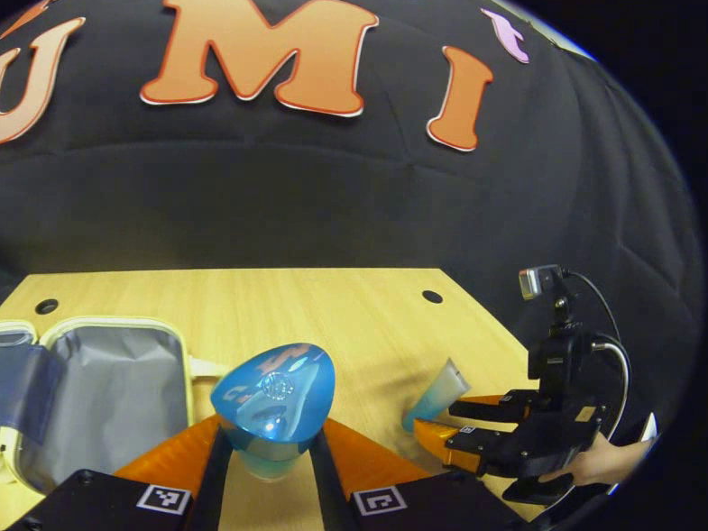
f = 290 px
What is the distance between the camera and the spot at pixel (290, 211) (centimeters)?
53.8
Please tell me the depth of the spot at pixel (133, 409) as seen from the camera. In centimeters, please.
22.7
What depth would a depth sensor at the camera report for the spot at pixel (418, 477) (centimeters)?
7.4
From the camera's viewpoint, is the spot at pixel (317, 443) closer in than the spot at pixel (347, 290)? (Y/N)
Y
